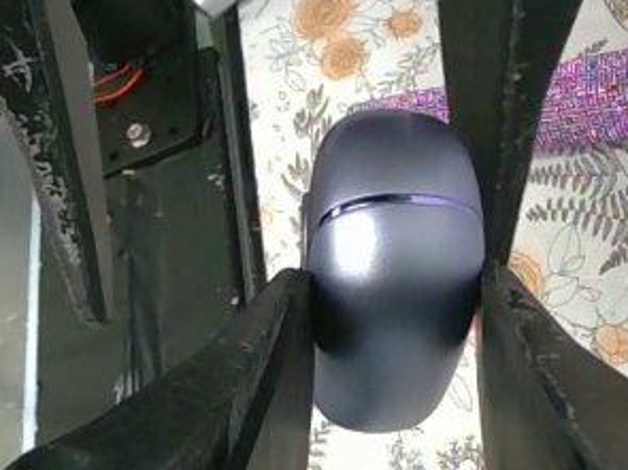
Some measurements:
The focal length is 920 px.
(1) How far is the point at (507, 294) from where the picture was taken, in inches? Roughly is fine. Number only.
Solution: 5
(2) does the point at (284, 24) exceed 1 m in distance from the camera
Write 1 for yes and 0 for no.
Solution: 0
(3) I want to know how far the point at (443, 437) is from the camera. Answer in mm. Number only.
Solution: 396
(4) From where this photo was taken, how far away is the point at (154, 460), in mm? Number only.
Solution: 76
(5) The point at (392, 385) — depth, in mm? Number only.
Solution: 144
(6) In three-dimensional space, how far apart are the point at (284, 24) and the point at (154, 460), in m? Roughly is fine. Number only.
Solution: 0.49
